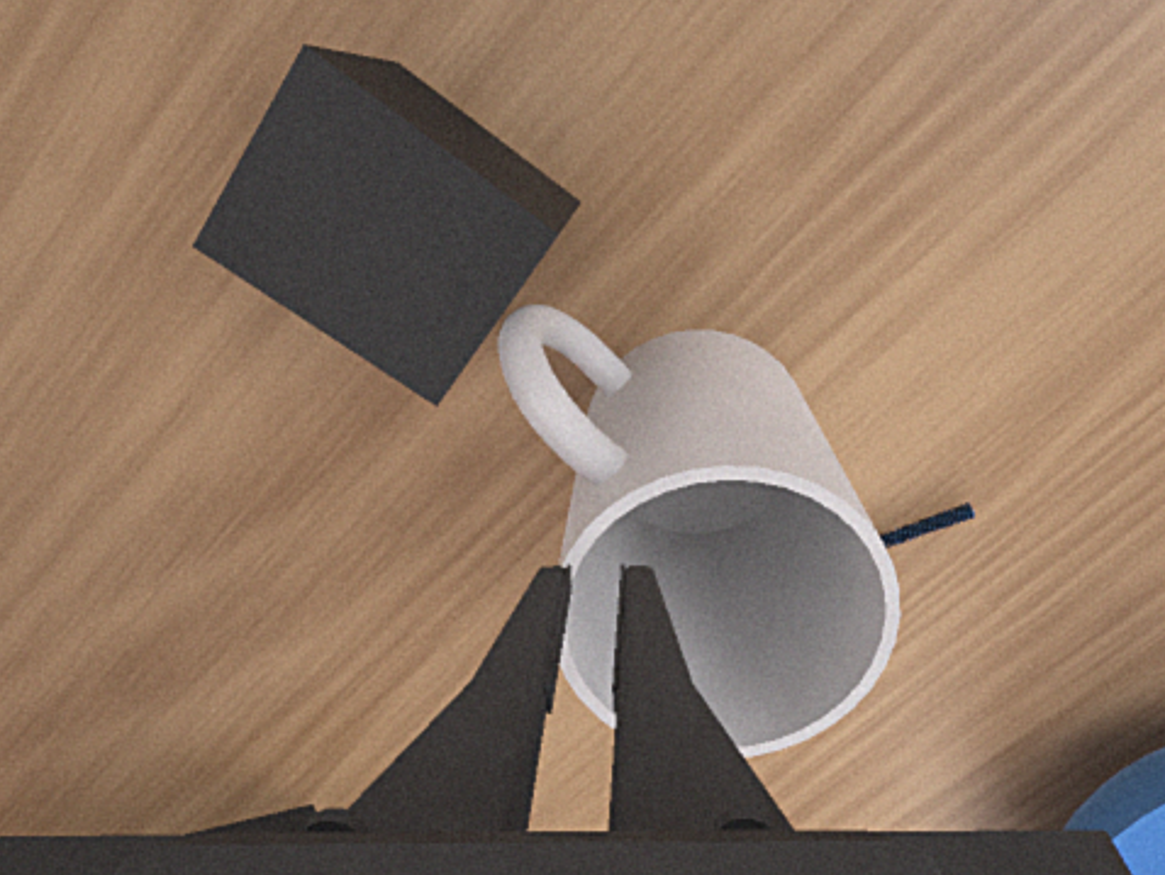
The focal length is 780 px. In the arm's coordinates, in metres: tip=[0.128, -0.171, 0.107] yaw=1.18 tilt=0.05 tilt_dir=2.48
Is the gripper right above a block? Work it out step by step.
Block: pixel (383, 215)
Spot straight below the gripper: (607, 467)
Offset right in the image: about -0.047 m
Offset up in the image: about 0.050 m
Image right, in the arm's axes = (cos(yaw), sin(yaw)) = (cos(1.18), sin(1.18)) = (0.381, 0.925)
Image up, in the arm's axes = (-sin(yaw), cos(yaw)) = (-0.925, 0.381)
Move = offset right * image right + offset up * image up = -0.047 * (0.381, 0.925) + 0.050 * (-0.925, 0.381) = (-0.064, -0.024) m
Target = tip + move = (0.128, -0.171) + (-0.064, -0.024) = (0.064, -0.195) m
Distance to move = sqrt((-0.064)^2 + (-0.024)^2) = 0.068 m
Lined up (within 0.02 m)? 0.068 >= 0.02, so no
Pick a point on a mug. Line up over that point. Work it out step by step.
Mug: pixel (715, 549)
Spot straight below the gripper: (607, 467)
Offset right in the image: about 0.029 m
Offset up in the image: about -0.063 m
Image right, in the arm's axes = (cos(yaw), sin(yaw)) = (cos(1.18), sin(1.18)) = (0.381, 0.925)
Image up, in the arm's axes = (-sin(yaw), cos(yaw)) = (-0.925, 0.381)
Move = offset right * image right + offset up * image up = 0.029 * (0.381, 0.925) + (-0.063) * (-0.925, 0.381) = (0.069, 0.003) m
Target = tip + move = (0.128, -0.171) + (0.069, 0.003) = (0.197, -0.168) m
Distance to move = sqrt(0.069^2 + 0.003^2) = 0.069 m
Lined up to begin with (within 0.02 m)? 0.069 >= 0.02, so no
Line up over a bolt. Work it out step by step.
Bolt: pixel (929, 525)
Spot straight below the gripper: (607, 467)
Offset right in the image: about 0.102 m
Offset up in the image: about -0.059 m
Image right, in the arm's axes = (cos(yaw), sin(yaw)) = (cos(1.18), sin(1.18)) = (0.381, 0.925)
Image up, in the arm's axes = (-sin(yaw), cos(yaw)) = (-0.925, 0.381)
Move = offset right * image right + offset up * image up = 0.102 * (0.381, 0.925) + (-0.059) * (-0.925, 0.381) = (0.093, 0.072) m
Target = tip + move = (0.128, -0.171) + (0.093, 0.072) = (0.221, -0.099) m
Distance to move = sqrt(0.093^2 + 0.072^2) = 0.118 m
Lined up to begin with (within 0.02 m)? 0.118 >= 0.02, so no
